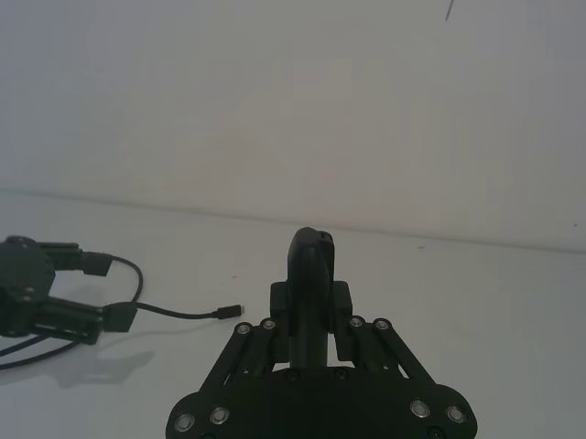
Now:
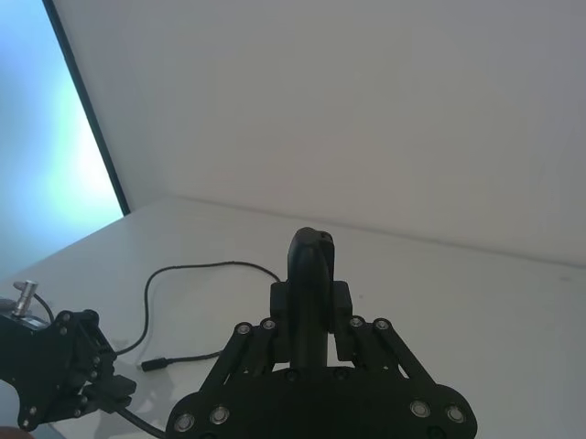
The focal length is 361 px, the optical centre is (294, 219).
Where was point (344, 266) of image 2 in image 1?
[216, 253]
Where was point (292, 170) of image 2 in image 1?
[158, 153]
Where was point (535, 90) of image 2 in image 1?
[392, 77]
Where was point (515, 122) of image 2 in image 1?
[377, 107]
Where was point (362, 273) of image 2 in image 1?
[235, 259]
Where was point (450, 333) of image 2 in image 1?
hidden
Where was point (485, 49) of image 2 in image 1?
[352, 34]
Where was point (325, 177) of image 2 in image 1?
[196, 162]
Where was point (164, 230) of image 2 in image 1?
out of view
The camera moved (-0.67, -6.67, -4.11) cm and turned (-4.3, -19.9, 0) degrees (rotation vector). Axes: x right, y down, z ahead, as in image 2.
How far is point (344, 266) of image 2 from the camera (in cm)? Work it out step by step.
Same point in image 1: (216, 253)
Lens distortion: small
Corrected for the turn = (216, 253) rotated by (4.3, 19.9, 0) degrees = (343, 225)
Disparity in y = 225 − 266 = -41 px
Pixels from centre = 225 − 219 = 6 px
Depth = (focal length × move down − pixels from centre × move ahead) / disparity = (361 × (-6.67) − 6 × (-4.11)) / (-41) = (-2407.87 − (-24.66)) / (-41) = -2383.21 / (-41) = 58.1 cm
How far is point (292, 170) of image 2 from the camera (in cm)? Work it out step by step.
Same point in image 1: (158, 153)
Lens distortion: small
Corrected for the turn = (158, 153) rotated by (4.3, 19.9, 0) degrees = (288, 130)
Disparity in y = 130 − 170 = -40 px
Pixels from centre = 130 − 219 = -89 px
Depth = (focal length × move down − pixels from centre × move ahead) / disparity = (361 × (-6.67) − (-89) × (-4.11)) / (-40) = (-2407.87 − 365.79) / (-40) = -2773.66 / (-40) = 69.3 cm
